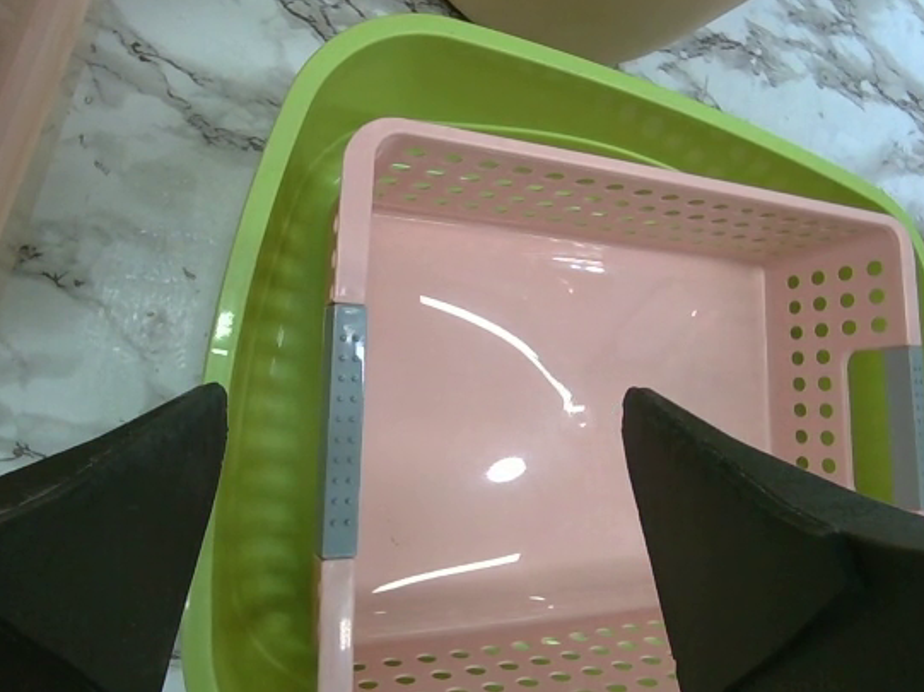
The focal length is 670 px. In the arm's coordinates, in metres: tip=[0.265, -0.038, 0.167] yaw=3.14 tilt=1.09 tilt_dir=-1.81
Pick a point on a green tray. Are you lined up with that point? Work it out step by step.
Green tray: at (431, 69)
Going straight down, the gripper lands at: (341, 409)
Error right in the image: about 0.036 m
Error up in the image: about 0.131 m
Image right, in the arm's axes = (cos(yaw), sin(yaw)) = (cos(3.14), sin(3.14)) = (-1.000, 0.002)
Image up, in the arm's axes = (-sin(yaw), cos(yaw)) = (-0.002, -1.000)
Move = error right * image right + error up * image up = 0.036 * (-1.000, 0.002) + 0.131 * (-0.002, -1.000) = (-0.036, -0.131) m
New position = tip + move = (0.265, -0.038) + (-0.036, -0.131) = (0.229, -0.169) m
Length of the move = sqrt((-0.036)^2 + (-0.131)^2) = 0.136 m
Lined up (within 0.02 m)? 0.136 >= 0.02, so no
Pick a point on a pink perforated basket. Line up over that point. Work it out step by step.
Pink perforated basket: at (533, 279)
Going straight down, the gripper lands at: (341, 409)
Error right in the image: about 0.120 m
Error up in the image: about 0.068 m
Image right, in the arm's axes = (cos(yaw), sin(yaw)) = (cos(3.14), sin(3.14)) = (-1.000, 0.002)
Image up, in the arm's axes = (-sin(yaw), cos(yaw)) = (-0.002, -1.000)
Move = error right * image right + error up * image up = 0.120 * (-1.000, 0.002) + 0.068 * (-0.002, -1.000) = (-0.120, -0.068) m
New position = tip + move = (0.265, -0.038) + (-0.120, -0.068) = (0.145, -0.106) m
Length of the move = sqrt((-0.120)^2 + (-0.068)^2) = 0.138 m
Already lined up (within 0.02 m)? 0.138 >= 0.02, so no
